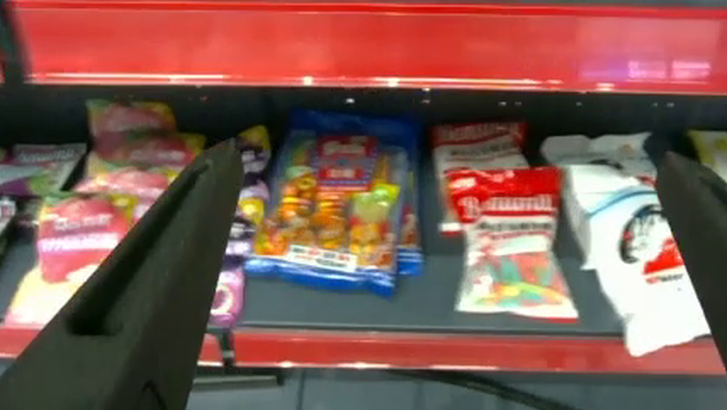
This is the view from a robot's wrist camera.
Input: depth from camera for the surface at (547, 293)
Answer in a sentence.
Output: That's 51.3 cm.
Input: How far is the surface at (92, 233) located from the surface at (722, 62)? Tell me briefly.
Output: Approximately 56.0 cm.
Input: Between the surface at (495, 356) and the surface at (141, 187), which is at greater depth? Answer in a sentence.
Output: The surface at (141, 187) is farther.
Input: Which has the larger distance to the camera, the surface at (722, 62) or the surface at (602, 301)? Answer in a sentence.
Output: The surface at (602, 301) is deeper.
